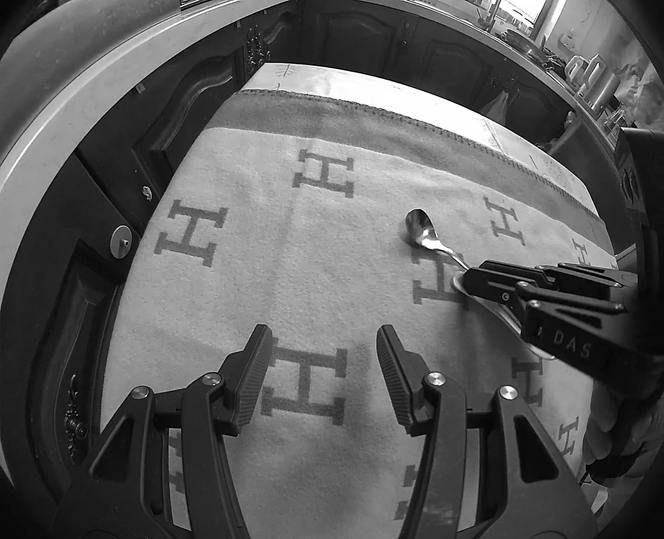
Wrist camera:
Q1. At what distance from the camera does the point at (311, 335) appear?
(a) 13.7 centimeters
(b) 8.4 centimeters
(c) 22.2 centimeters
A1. a

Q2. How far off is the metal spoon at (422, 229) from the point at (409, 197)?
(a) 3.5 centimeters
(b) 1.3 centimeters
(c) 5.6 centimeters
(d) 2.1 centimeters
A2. a

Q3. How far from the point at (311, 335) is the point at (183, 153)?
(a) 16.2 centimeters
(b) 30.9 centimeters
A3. b

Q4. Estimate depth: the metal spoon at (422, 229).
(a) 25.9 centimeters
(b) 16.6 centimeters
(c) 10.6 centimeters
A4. b

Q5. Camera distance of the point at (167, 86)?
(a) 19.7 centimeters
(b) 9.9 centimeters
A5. a

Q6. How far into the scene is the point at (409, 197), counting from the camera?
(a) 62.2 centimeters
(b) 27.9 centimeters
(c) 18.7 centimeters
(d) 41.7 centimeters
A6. c

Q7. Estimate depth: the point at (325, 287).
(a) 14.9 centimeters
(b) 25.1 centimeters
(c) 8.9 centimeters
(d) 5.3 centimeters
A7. a

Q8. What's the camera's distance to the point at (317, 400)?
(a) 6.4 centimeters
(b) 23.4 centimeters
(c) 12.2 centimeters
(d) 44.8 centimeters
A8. c

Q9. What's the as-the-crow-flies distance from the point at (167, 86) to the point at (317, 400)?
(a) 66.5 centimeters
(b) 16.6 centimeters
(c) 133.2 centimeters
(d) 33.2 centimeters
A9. d

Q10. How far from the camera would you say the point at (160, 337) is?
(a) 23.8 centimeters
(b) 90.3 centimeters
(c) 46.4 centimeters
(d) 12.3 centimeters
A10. d

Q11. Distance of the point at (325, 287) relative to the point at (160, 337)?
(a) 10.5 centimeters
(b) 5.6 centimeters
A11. a

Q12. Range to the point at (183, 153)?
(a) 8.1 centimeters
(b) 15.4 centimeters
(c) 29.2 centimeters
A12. c

